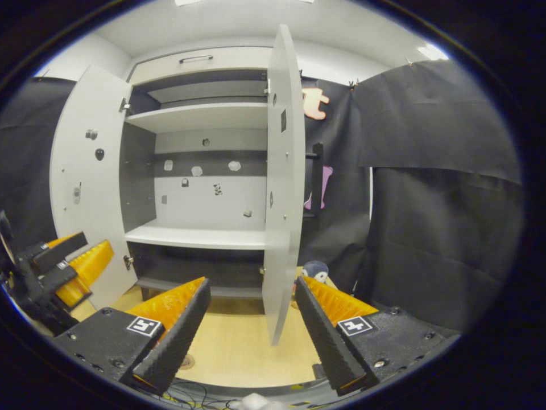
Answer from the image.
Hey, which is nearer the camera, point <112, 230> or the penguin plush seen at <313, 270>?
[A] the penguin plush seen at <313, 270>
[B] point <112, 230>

[B] point <112, 230>

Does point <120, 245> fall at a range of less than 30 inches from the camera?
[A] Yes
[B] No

[A] Yes

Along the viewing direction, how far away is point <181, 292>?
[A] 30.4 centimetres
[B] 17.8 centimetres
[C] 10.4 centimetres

[C] 10.4 centimetres

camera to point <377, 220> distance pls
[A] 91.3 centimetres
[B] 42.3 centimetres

[A] 91.3 centimetres

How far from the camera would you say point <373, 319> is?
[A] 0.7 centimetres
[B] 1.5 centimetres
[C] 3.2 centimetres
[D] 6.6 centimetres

[D] 6.6 centimetres

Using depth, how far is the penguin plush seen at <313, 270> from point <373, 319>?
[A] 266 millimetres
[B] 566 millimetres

[B] 566 millimetres

